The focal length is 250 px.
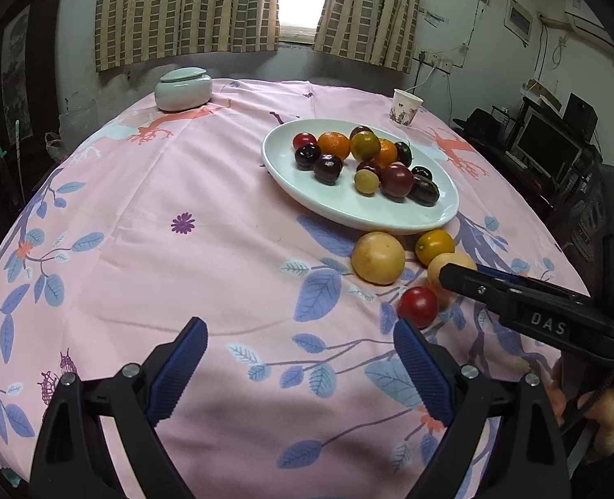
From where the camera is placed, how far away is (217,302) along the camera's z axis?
174mm

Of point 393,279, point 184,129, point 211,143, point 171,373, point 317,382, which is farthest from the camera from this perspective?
point 184,129

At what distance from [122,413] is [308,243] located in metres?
0.197

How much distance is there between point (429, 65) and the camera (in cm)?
95.2

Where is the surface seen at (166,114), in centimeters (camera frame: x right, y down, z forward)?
(-30.4, -29.5, 42.7)

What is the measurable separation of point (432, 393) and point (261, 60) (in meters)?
1.287

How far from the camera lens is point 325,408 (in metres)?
0.132

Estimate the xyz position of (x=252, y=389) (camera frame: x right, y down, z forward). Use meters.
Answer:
(-0.033, 0.086, 0.135)

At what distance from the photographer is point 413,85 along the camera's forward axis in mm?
1038

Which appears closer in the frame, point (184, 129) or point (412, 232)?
point (412, 232)

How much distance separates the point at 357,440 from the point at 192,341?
111 mm

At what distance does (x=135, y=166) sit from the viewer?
0.903 feet

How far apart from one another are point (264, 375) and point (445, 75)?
5.103ft

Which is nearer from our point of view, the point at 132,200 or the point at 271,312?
the point at 271,312

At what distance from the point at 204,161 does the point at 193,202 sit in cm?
8.8

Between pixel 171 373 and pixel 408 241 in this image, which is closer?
pixel 171 373

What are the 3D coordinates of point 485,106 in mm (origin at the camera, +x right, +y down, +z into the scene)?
(1104, -873, 1071)

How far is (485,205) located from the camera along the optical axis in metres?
0.336

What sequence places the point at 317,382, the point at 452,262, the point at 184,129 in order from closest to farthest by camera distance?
1. the point at 317,382
2. the point at 452,262
3. the point at 184,129

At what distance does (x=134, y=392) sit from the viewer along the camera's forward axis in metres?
0.055

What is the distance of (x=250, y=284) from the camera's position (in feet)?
0.617

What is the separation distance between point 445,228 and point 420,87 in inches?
48.01

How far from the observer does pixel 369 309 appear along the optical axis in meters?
0.186
